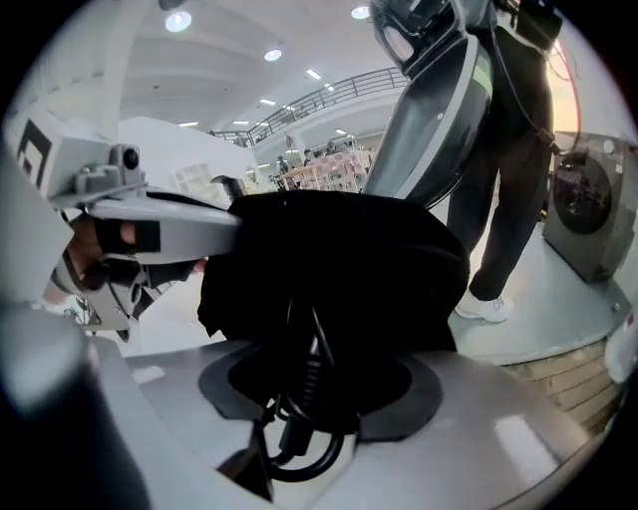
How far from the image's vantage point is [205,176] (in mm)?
3104

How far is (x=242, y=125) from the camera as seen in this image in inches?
207.55

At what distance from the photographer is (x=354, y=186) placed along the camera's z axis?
1718 mm

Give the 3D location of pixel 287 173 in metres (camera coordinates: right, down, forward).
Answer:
(-0.324, -0.860, 1.472)

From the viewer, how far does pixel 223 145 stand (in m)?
3.524

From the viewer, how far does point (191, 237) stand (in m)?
0.077

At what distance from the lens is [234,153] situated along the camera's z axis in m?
3.894

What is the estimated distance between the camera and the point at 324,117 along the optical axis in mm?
4304

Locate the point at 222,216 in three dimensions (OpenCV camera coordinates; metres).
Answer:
(-0.067, -0.027, 0.094)

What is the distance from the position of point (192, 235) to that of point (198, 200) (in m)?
0.079

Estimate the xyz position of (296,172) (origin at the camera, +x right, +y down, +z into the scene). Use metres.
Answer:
(-0.229, -0.871, 1.477)

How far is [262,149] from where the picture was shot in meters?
5.527

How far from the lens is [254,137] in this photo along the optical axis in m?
5.712
